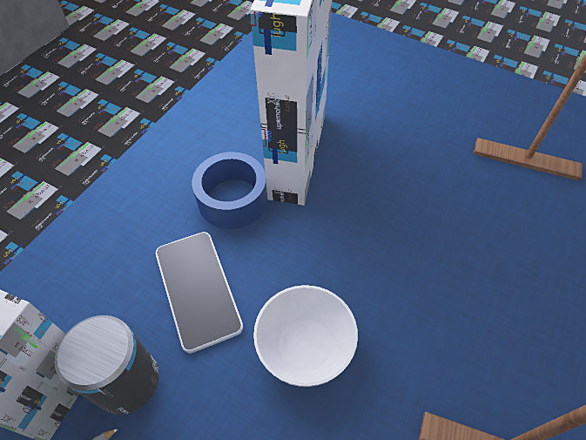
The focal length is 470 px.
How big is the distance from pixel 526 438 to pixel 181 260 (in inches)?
17.29

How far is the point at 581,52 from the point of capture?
2.02m

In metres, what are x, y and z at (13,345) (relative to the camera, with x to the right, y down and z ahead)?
(-0.243, 0.109, 0.416)

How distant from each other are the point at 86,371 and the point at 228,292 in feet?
0.65

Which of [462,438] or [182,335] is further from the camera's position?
[182,335]

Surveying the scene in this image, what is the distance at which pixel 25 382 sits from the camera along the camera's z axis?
44.8 cm

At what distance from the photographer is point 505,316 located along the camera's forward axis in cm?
58.8

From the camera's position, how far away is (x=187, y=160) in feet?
2.42

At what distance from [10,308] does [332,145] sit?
49.7 cm

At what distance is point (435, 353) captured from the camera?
22.17 inches

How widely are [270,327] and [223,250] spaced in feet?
0.45

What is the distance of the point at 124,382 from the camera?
465mm

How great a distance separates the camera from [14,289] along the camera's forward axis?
618mm

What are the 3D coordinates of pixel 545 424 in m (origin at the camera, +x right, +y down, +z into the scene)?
(0.211, 0.171, 0.388)

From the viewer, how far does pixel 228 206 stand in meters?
0.63

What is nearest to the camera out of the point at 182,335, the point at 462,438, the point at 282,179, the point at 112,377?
the point at 112,377

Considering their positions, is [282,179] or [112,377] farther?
[282,179]
